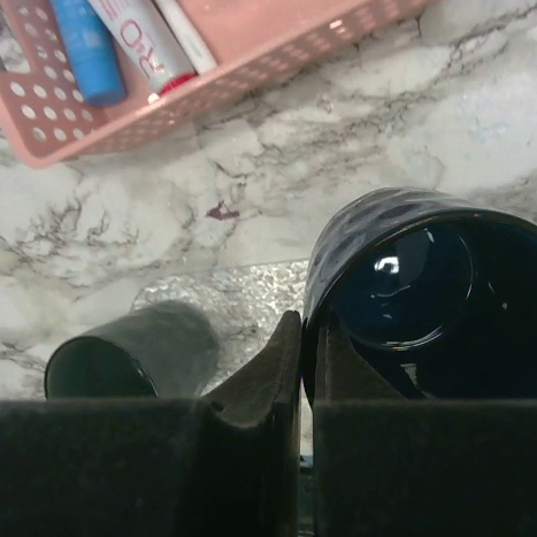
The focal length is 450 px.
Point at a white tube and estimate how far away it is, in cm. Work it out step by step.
Pixel: (125, 8)
Edge pixels: (119, 42), (159, 13)
Size in the image = √((159 - 119)² + (42 - 13)²) = 49 px
Actual size ≈ 3.3 cm
Distance = focal length × actual size / size in the image = 450 × 3.3 / 49 = 30.3 cm
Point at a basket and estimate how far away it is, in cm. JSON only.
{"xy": [263, 31], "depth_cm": 30.1}
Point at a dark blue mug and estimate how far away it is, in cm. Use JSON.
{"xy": [465, 304], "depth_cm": 20.7}
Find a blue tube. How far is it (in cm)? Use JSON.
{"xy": [90, 48], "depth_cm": 30.6}
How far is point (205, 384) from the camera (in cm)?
35.6
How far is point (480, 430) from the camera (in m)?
0.03
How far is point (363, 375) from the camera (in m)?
0.09
